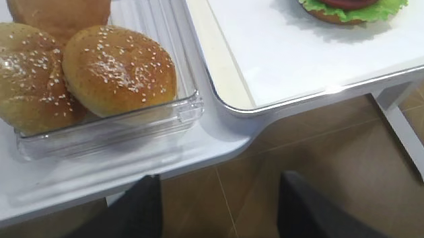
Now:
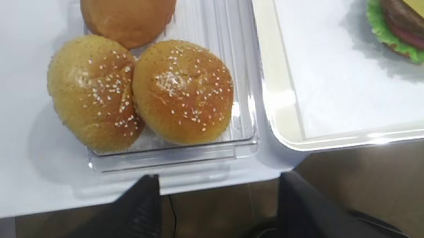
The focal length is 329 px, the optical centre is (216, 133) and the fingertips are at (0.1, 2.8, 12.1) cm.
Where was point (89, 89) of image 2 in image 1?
[9, 60]
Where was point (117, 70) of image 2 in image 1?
[44, 50]
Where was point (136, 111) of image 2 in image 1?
[67, 89]
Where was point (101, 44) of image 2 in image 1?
[26, 27]
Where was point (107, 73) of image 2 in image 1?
[31, 49]
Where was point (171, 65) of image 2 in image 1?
[100, 39]
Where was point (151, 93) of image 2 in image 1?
[81, 66]
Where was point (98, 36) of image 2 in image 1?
[25, 24]
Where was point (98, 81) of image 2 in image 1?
[21, 54]
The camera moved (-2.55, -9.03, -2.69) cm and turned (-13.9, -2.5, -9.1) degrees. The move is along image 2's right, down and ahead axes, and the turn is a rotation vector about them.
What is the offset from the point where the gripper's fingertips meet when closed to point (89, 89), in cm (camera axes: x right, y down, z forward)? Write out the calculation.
In image 1: (9, 60)
Lens distortion: small
With the camera's turn undone = (9, 60) rotated by (13.9, 2.5, 9.1) degrees = (30, -61)
Shift in y = -61 - 89 = -150 px
Pixels from centre = -61 - 133 = -194 px
Depth = (focal length · move down - pixels from centre · move ahead) / shift = (329 · (-9.03) - (-194) · (-2.69)) / (-150) = (-2970.87 - 521.86) / (-150) = -3492.73 / (-150) = 23.3 cm
Right of the camera = (x - centre x) · depth / focal length = (89 - 216) · 23.3 / 329 = -9.0 cm
Down from the camera = (y - centre y) · depth / focal length = (89 - 133) · 23.3 / 329 = -3.1 cm
Offset = (right, down, depth) - fingertips = (-9.0, -3.1, 23.3) - (0.1, 2.8, 12.1) = (-9.1, -5.9, 11.2) cm
Between the fingers? no
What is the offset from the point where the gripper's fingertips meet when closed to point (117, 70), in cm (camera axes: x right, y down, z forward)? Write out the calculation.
In image 1: (44, 50)
Lens distortion: small
With the camera's turn undone = (44, 50) rotated by (13.9, 2.5, 9.1) degrees = (68, -68)
Shift in y = -68 - 70 = -138 px
Pixels from centre = -68 - 133 = -201 px
Depth = (focal length · move down - pixels from centre · move ahead) / shift = (329 · (-9.03) - (-201) · (-2.69)) / (-138) = (-2970.87 - 540.69) / (-138) = -3511.56 / (-138) = 25.4 cm
Right of the camera = (x - centre x) · depth / focal length = (117 - 216) · 25.4 / 329 = -7.6 cm
Down from the camera = (y - centre y) · depth / focal length = (70 - 133) · 25.4 / 329 = -4.9 cm
Offset = (right, down, depth) - fingertips = (-7.6, -4.9, 25.4) - (0.1, 2.8, 12.1) = (-7.7, -7.7, 13.3) cm
Between the fingers? no
